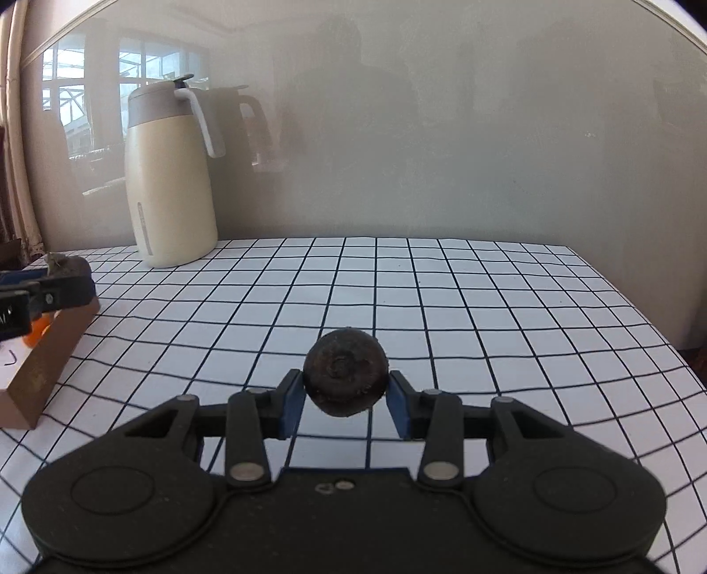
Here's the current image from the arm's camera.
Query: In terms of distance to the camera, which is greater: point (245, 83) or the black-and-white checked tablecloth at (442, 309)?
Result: point (245, 83)
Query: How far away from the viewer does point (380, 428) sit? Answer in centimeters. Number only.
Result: 20
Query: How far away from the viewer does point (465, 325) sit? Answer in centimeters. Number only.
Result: 30
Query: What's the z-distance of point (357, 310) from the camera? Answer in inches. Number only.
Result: 13
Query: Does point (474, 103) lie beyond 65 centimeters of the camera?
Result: No
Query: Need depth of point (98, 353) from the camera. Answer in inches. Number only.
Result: 10
